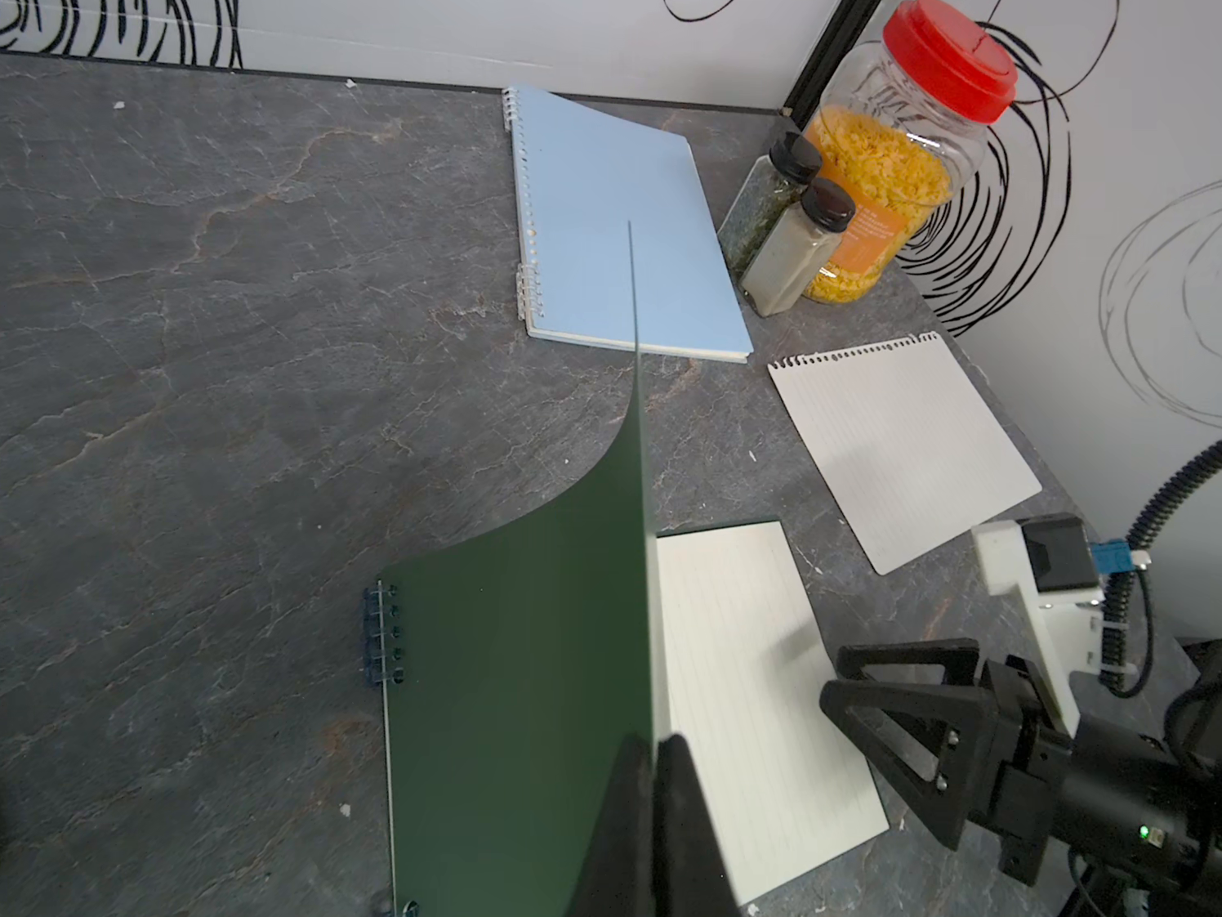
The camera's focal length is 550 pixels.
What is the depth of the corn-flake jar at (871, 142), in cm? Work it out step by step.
Real span ≈ 12.9 cm
Opposite edges: (822, 97), (940, 204)
Span in pixels = √((940 - 822)² + (204 - 97)²) = 159 px
Depth = focal length · real span / span in pixels = 550 · 12.9 / 159 = 44.6 cm
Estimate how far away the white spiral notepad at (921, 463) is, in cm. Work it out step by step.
Real span ≈ 18.1 cm
Opposite edges: (858, 347), (960, 533)
Span in pixels = √((960 - 858)² + (533 - 347)²) = 212 px
Depth = focal length · real span / span in pixels = 550 · 18.1 / 212 = 47.0 cm
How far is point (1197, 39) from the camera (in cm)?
45.2
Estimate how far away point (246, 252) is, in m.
0.335
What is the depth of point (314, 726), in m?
0.243
